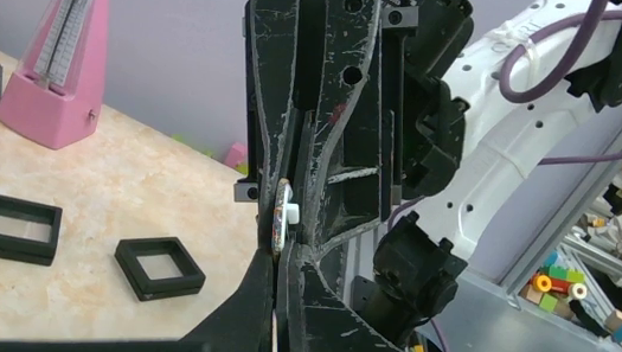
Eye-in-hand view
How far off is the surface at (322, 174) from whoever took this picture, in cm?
17.7 cm
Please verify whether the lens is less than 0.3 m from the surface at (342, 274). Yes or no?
no
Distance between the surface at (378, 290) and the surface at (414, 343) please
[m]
0.092 m
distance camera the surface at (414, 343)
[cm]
61.0 cm
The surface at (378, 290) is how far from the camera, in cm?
57.4 cm
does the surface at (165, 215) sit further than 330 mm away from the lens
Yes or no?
yes
